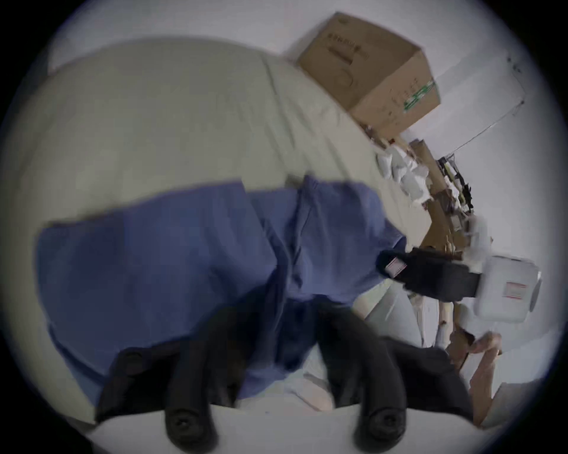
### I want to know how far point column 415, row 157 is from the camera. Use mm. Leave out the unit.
1007

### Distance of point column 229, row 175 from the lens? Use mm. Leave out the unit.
162

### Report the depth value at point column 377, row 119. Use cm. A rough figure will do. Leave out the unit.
64

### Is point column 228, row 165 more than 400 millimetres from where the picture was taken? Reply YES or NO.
NO

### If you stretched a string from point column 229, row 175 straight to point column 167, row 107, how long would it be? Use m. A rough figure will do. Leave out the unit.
0.14

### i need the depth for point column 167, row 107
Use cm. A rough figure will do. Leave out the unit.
15

